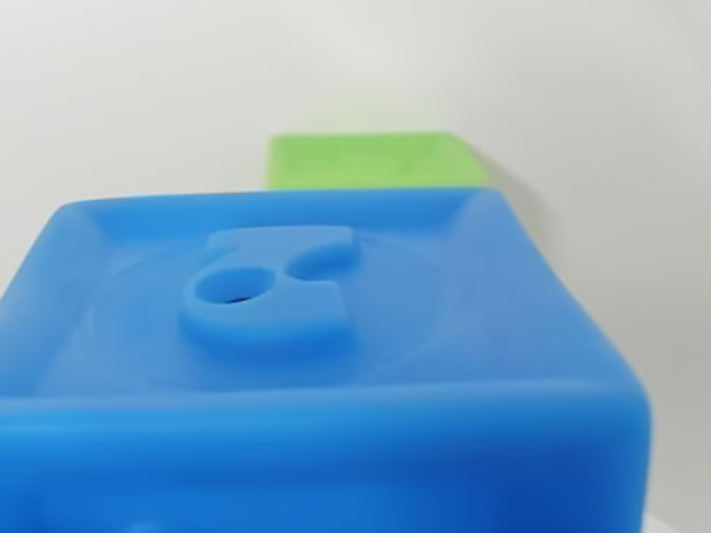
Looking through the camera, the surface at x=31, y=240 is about 0.269 meters away.
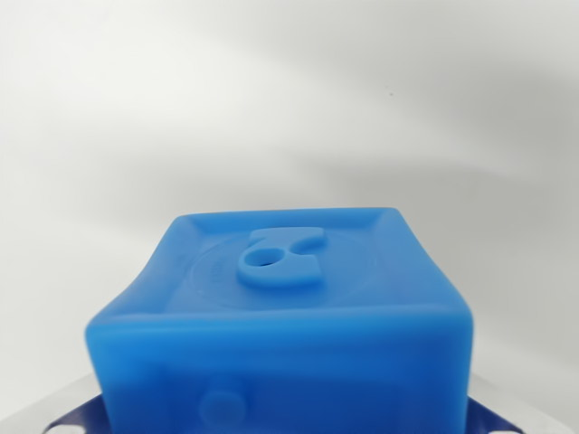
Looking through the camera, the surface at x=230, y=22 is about 0.175 meters away.
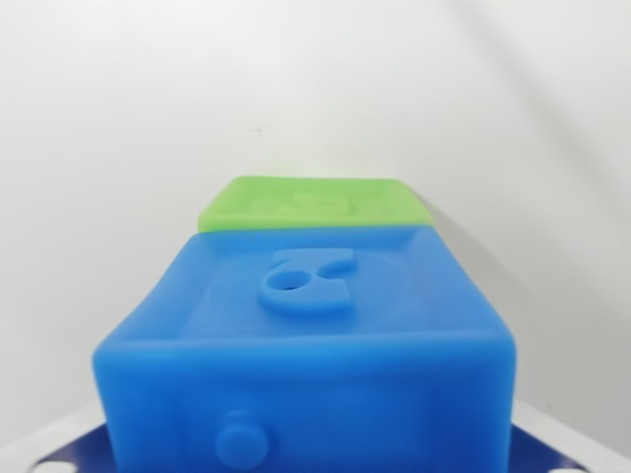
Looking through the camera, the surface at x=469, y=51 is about 0.148 meters away.
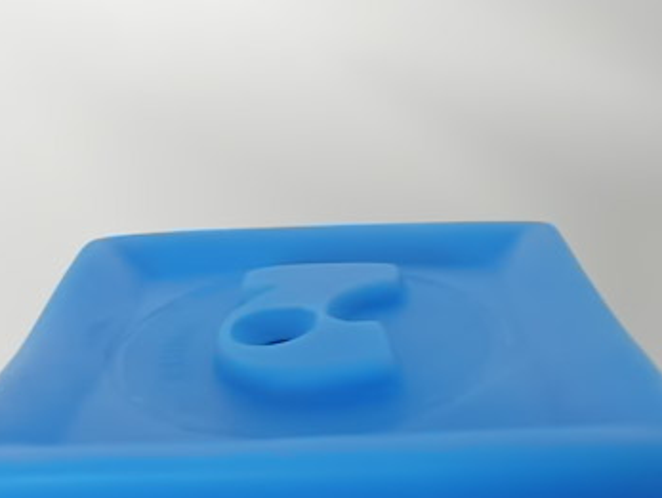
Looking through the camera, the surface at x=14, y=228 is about 0.258 meters away.
